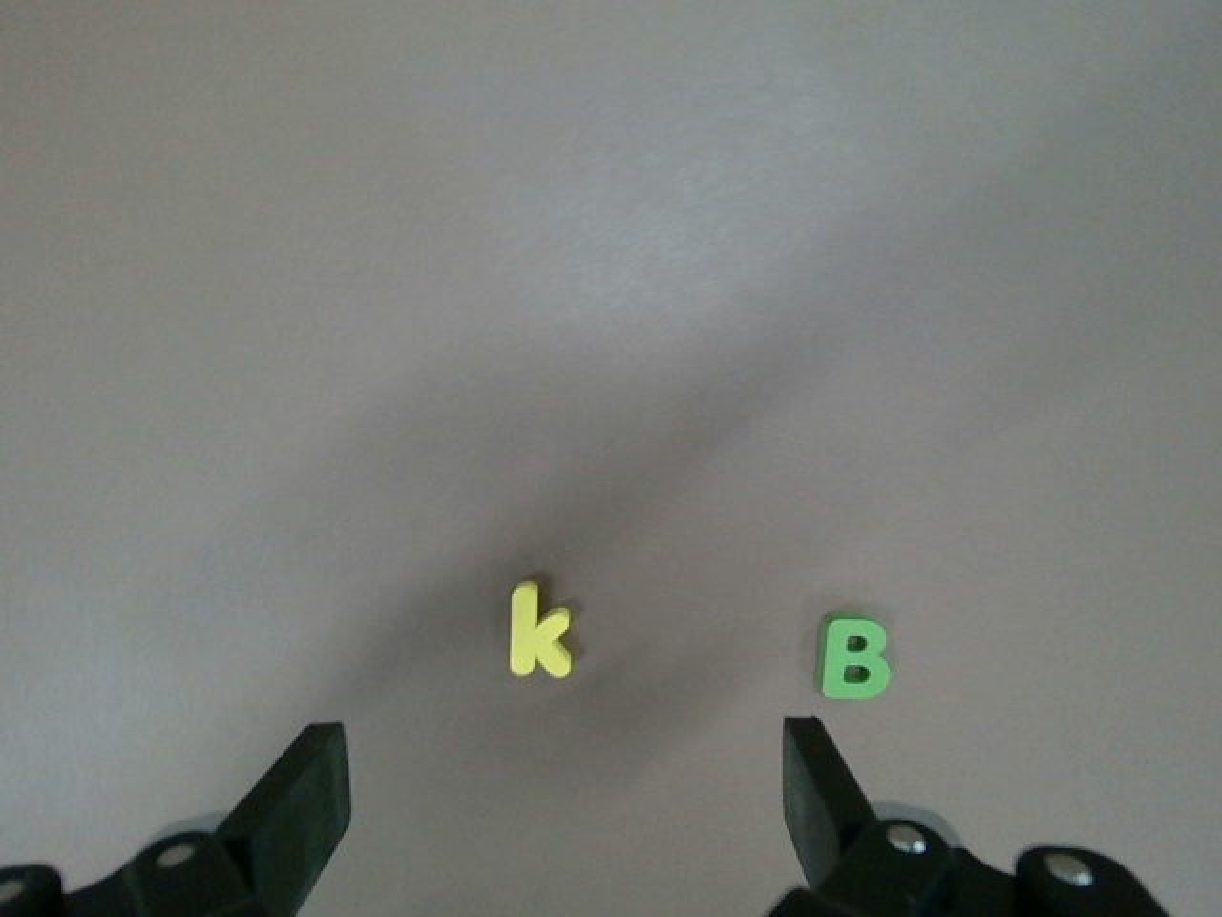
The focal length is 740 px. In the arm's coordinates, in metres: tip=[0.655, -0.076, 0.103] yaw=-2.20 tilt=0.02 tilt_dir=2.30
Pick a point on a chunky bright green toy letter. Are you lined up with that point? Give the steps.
Chunky bright green toy letter: at (854, 673)
Spot straight below the gripper: (583, 583)
Gap right in the image ≈ 0.101 m
Gap up in the image ≈ -0.037 m
Image right, in the arm's axes = (cos(yaw), sin(yaw)) = (cos(-2.20), sin(-2.20)) = (-0.589, -0.808)
Image up, in the arm's axes = (-sin(yaw), cos(yaw)) = (0.808, -0.589)
Move = gap right × image right + gap up × image up = 0.101 × (-0.589, -0.808) + (-0.037) × (0.808, -0.589) = (-0.089, -0.060) m
New position = tip + move = (0.655, -0.076) + (-0.089, -0.060) = (0.566, -0.136) m
Distance to move = √((-0.089)² + (-0.060)²) = 0.107 m
Lined up (within 0.02 m)? 0.107 ≥ 0.02, so no
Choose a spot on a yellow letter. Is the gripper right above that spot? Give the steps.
Yellow letter: at (537, 635)
Spot straight below the gripper: (583, 583)
Gap right in the image ≈ -0.017 m
Gap up in the image ≈ -0.017 m
Image right, in the arm's axes = (cos(yaw), sin(yaw)) = (cos(-2.20), sin(-2.20)) = (-0.589, -0.808)
Image up, in the arm's axes = (-sin(yaw), cos(yaw)) = (0.808, -0.589)
Move = gap right × image right + gap up × image up = -0.017 × (-0.589, -0.808) + (-0.017) × (0.808, -0.589) = (-0.004, 0.024) m
New position = tip + move = (0.655, -0.076) + (-0.004, 0.024) = (0.651, -0.052) m
Distance to move = √((-0.004)² + 0.024²) = 0.024 m
Lined up (within 0.02 m)? 0.024 ≥ 0.02, so no
